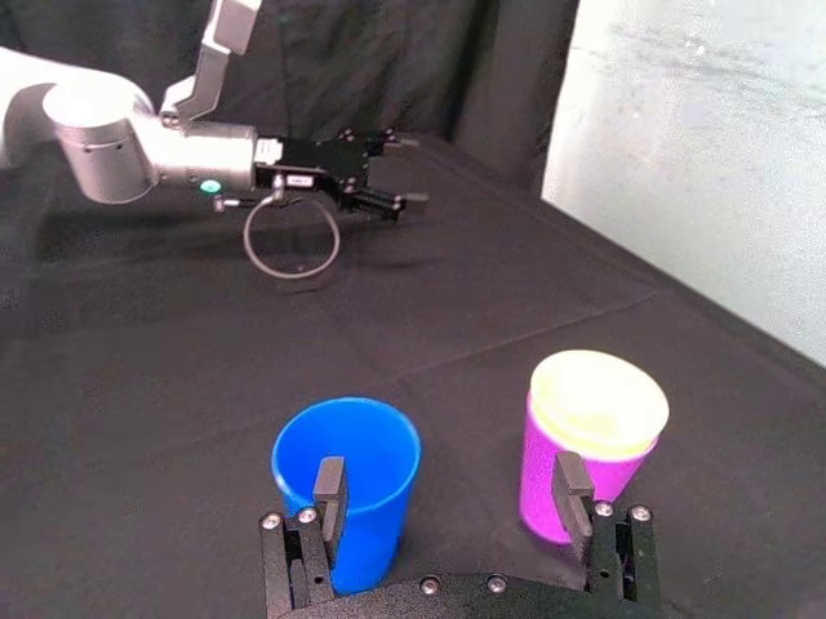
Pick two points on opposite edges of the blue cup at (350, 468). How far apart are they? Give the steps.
Actual size ≈ 8.1 cm
Edges: (318, 404), (394, 553)
Size in the image = √((394 - 318)² + (553 - 404)²) = 167 px
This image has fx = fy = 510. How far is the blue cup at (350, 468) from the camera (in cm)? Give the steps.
Distance from the camera = focal length · actual size / size in the image = 510 · 8.1 / 167 = 24.7 cm
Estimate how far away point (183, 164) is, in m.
0.406
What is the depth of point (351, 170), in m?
0.437
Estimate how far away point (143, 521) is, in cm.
27.5
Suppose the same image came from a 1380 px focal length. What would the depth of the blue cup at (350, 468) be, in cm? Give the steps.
Distance from the camera = focal length · actual size / size in the image = 1380 · 8.1 / 167 = 66.9 cm
